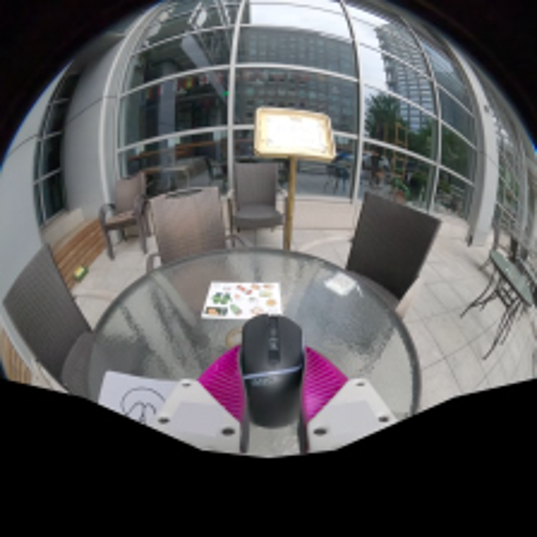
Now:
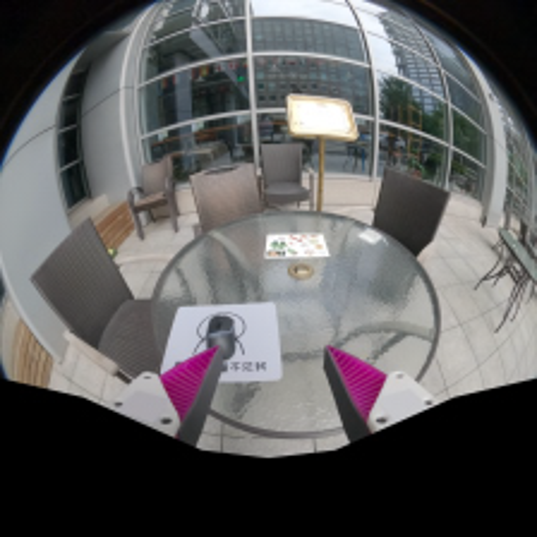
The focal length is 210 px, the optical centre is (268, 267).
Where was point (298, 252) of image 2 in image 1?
[243, 311]
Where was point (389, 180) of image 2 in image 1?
[370, 205]
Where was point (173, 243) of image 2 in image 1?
[140, 266]
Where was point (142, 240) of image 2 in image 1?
[112, 260]
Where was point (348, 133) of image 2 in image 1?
[324, 151]
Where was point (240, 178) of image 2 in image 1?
[203, 203]
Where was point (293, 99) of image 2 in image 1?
[263, 112]
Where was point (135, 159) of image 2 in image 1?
[110, 173]
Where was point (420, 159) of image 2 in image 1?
[404, 178]
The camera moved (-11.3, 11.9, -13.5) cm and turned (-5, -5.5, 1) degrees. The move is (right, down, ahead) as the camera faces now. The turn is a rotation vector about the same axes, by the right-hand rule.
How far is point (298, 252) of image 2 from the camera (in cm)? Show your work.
Same point in image 1: (243, 311)
Lens distortion: small
With the camera's turn undone = (243, 311) rotated by (5, 5.5, -1) degrees = (264, 292)
Disparity in y = 292 - 252 = 40 px
Pixels from centre = 292 - 267 = 25 px
Depth = (focal length * move down - pixels from centre * move ahead) / disparity = (210 * 11.9 - 25 * (-13.5)) / 40 = (2499 - (-337.5)) / 40 = 2836.5 / 40 = 70.9 cm
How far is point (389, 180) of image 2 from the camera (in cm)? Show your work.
Same point in image 1: (370, 205)
Lens distortion: too large to triangulate
Estimated depth: about 117.6 cm
